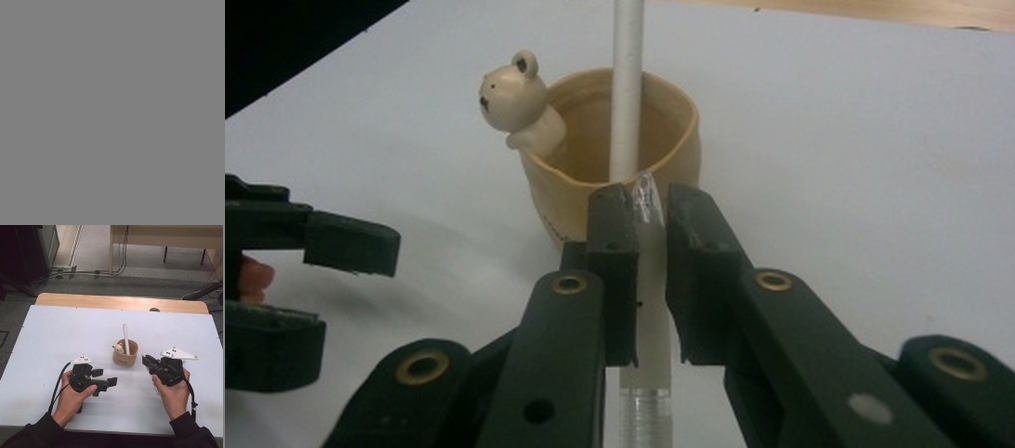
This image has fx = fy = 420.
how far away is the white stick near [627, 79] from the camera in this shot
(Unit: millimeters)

174 mm

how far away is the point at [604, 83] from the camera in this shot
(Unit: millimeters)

191 mm

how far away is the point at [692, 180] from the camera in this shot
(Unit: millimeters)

169 mm

